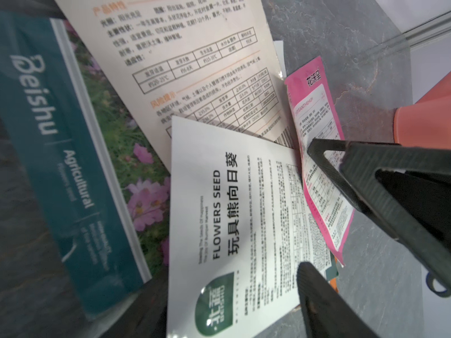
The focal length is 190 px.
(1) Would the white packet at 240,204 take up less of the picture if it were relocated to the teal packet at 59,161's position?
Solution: No.
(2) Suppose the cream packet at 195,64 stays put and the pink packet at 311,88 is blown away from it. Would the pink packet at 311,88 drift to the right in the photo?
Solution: Yes.
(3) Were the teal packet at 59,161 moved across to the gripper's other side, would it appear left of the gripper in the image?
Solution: No.
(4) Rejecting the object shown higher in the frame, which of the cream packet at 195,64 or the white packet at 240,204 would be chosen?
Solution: The white packet.
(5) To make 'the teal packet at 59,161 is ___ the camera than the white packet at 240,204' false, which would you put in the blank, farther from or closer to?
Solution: Farther from.
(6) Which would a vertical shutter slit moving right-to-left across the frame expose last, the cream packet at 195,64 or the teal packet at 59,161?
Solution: The teal packet.
